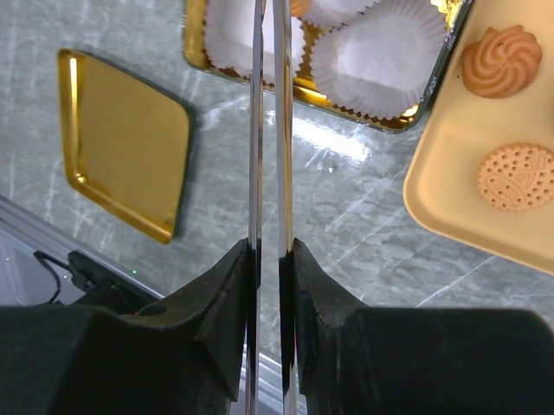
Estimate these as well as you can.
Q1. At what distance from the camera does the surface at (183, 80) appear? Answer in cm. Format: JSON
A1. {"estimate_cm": 31.5}

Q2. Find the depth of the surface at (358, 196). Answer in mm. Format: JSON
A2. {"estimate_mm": 288}

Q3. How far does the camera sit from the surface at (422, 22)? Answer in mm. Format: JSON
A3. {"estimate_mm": 218}

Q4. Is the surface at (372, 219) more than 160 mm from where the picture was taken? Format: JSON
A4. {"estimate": true}

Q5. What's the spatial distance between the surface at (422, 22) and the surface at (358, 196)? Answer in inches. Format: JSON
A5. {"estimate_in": 5.3}

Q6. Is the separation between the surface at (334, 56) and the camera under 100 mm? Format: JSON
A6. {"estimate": false}

